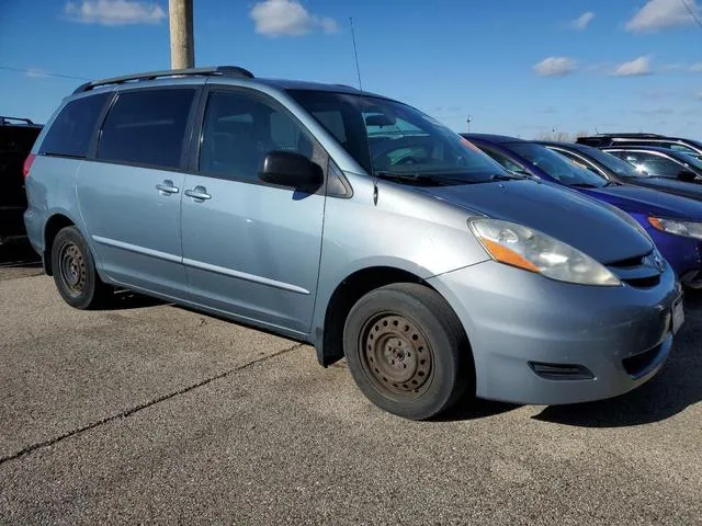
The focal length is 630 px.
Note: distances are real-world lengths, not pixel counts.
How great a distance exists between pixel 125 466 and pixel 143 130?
2553 mm

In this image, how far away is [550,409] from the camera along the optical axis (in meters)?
3.38

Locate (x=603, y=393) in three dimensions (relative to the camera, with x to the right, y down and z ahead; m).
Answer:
(1.16, 0.60, 2.91)

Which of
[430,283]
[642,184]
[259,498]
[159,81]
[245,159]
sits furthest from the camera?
[642,184]

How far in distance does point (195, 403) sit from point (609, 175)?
5.33m

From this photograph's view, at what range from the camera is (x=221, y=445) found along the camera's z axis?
9.69ft

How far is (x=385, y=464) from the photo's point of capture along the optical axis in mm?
2797

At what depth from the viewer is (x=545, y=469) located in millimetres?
2768

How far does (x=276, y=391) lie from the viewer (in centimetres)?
360

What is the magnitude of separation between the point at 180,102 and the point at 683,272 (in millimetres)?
4166

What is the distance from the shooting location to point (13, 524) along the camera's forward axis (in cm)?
235

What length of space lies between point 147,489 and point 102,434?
606 mm

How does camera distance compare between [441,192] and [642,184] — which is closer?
[441,192]

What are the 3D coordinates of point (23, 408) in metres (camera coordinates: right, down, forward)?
(-1.73, 0.77, 3.35)

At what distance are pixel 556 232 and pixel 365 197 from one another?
0.96 metres

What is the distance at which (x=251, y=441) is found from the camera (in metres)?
3.00

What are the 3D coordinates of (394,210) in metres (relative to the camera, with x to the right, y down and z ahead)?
(0.22, -0.26, 3.17)

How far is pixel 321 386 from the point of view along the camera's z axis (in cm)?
368

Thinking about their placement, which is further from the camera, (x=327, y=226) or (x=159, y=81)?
(x=159, y=81)

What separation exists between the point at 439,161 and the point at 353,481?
2.10m

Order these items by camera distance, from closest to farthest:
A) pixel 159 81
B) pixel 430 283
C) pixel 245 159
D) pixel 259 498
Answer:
pixel 259 498 → pixel 430 283 → pixel 245 159 → pixel 159 81

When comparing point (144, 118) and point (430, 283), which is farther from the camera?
point (144, 118)

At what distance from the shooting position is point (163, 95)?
443 centimetres
